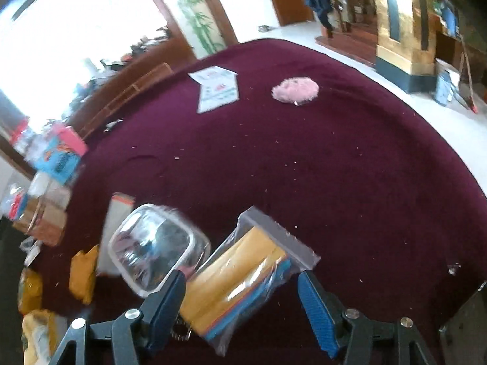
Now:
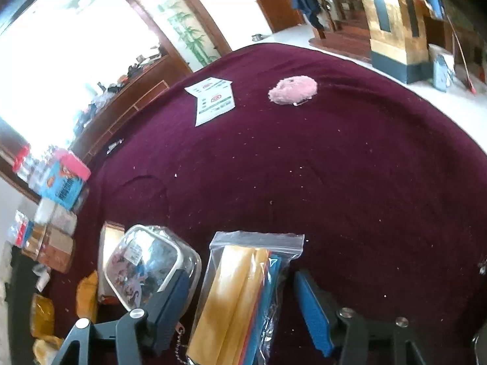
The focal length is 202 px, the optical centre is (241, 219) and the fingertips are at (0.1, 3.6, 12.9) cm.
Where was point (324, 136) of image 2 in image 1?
[320, 137]
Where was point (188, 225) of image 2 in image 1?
[188, 205]
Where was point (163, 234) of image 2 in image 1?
[175, 216]
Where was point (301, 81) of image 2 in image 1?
[304, 83]
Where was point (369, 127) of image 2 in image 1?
[362, 133]
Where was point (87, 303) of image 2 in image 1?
[84, 277]
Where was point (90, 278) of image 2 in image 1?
[89, 253]
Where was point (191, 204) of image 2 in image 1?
[191, 186]
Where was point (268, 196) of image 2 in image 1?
[263, 185]
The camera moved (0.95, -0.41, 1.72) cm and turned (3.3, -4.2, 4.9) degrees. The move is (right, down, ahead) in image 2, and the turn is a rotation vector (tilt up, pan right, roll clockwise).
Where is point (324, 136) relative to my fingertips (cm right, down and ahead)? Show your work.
Same point in image 1: (320, 137)
Lens distortion: too large to triangulate
Depth by eye ≈ 16.1 cm
Right of the camera ≈ 7.5 cm
Down from the camera ≈ -7.5 cm
Offset = (right, down, depth) - fingertips = (7.5, -7.5, 16.1) - (0.1, 3.6, 12.9) = (7.4, -11.1, 3.2) cm
Between the fingers? no
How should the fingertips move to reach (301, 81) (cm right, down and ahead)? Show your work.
Same point in image 1: (304, 83)
Lens distortion: too large to triangulate
Depth by eye ≈ 17.8 cm
Right of the camera ≈ 6.7 cm
Down from the camera ≈ -15.3 cm
Offset = (right, down, depth) - fingertips = (6.7, -15.3, 17.8) - (0.1, 3.6, 12.9) = (6.6, -18.9, 4.9) cm
Between the fingers? no
